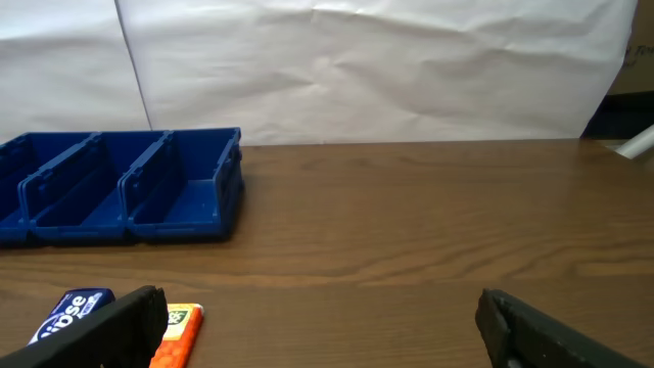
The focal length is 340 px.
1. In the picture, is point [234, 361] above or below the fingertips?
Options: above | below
below
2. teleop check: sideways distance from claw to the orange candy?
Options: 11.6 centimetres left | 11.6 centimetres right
11.6 centimetres left
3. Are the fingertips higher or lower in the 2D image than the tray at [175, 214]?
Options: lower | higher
lower
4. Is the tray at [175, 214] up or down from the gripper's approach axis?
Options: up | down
down
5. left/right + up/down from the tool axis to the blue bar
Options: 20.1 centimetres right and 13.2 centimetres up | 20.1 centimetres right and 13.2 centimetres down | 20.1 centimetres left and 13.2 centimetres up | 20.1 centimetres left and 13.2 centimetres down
20.1 centimetres left and 13.2 centimetres down
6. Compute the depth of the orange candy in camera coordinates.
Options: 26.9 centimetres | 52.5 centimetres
26.9 centimetres
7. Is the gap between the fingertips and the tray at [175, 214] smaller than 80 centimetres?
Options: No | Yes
Yes
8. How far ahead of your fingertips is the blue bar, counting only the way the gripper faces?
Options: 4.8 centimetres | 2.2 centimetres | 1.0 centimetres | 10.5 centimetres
10.5 centimetres
